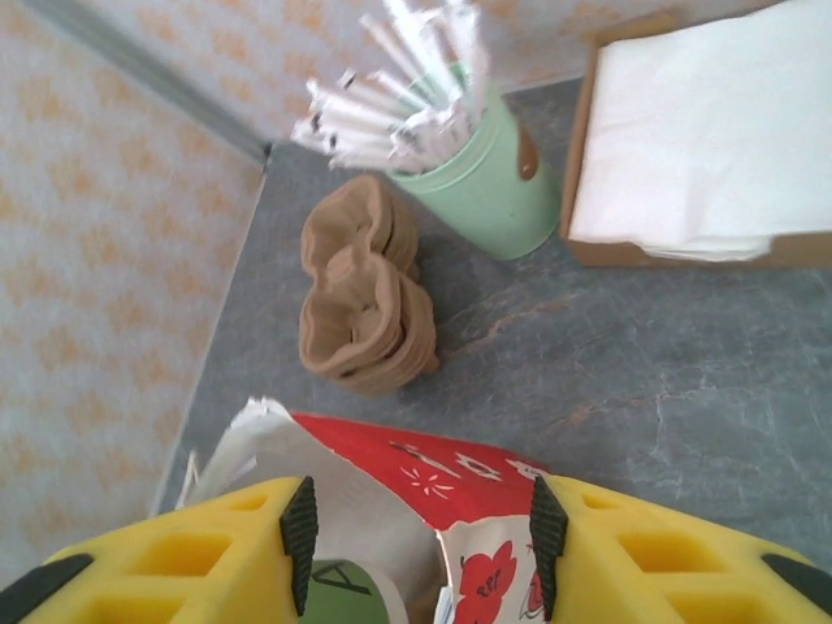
### Which direction on screen, down or up, brings the napkin box seen at (702, 130) to the brown pulp cup carriers seen at (364, 306)?
Down.

### Pretend the robot grabs the brown pulp cup carriers seen at (364, 306) and brings it to the napkin box seen at (702, 130). Does the gripper carry it left or right in the frame?
Right.

